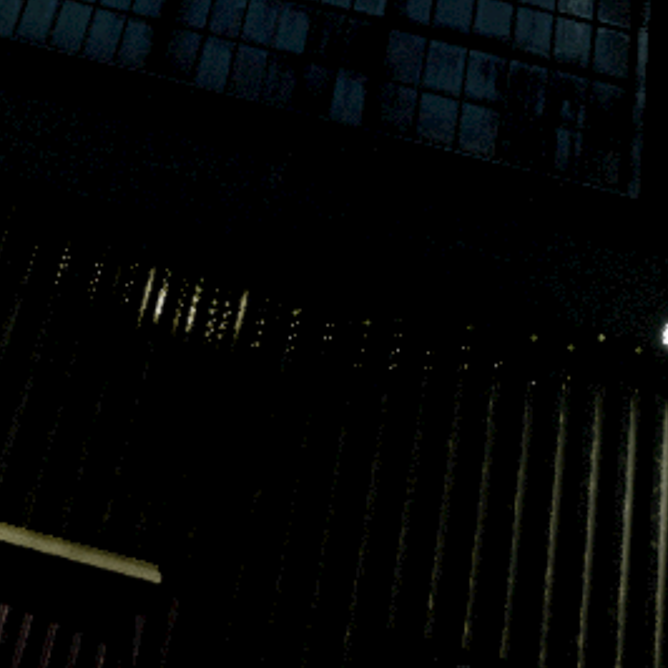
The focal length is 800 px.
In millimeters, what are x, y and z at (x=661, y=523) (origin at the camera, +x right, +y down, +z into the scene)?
(1437, 785, 4273)

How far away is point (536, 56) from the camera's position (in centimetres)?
466

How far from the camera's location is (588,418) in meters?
4.26

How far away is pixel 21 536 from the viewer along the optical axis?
3350 mm

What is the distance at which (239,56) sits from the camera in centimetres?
425

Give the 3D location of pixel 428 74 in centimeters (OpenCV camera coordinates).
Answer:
(53, -148, 450)

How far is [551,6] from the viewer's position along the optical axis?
15.5 feet

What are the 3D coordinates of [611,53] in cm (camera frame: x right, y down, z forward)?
(159, -166, 477)

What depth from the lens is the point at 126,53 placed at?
411 cm

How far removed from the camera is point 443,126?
4.47 meters

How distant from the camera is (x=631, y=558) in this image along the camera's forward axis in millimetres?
4216

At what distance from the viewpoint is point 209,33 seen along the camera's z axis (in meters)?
4.23
